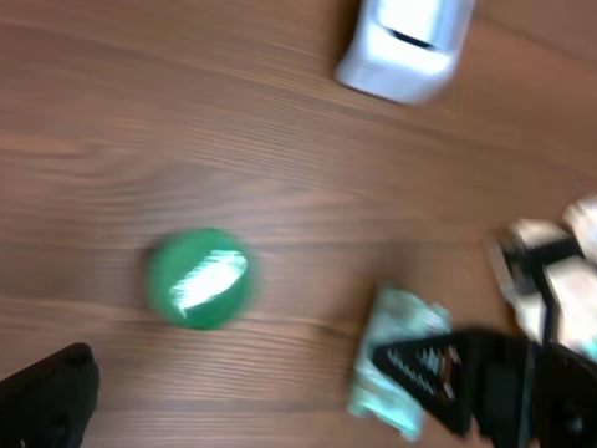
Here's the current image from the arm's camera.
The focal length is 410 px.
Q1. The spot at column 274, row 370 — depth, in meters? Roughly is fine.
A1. 0.35 meters.

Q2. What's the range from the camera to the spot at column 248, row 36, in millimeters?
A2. 379 millimeters.

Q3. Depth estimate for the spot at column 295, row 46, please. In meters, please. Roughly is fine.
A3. 0.40 meters.

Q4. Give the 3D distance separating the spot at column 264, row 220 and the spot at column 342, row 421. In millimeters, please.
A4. 196 millimeters.

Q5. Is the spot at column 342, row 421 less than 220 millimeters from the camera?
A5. Nope.

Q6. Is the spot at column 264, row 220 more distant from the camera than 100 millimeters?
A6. Yep.

